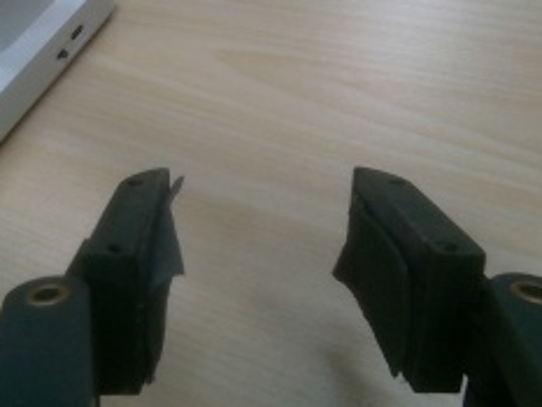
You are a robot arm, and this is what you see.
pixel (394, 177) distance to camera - 95 millimeters
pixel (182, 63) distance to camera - 196 millimeters
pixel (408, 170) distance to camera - 160 millimeters
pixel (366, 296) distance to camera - 93 millimeters
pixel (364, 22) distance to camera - 205 millimeters
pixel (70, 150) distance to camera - 171 millimeters
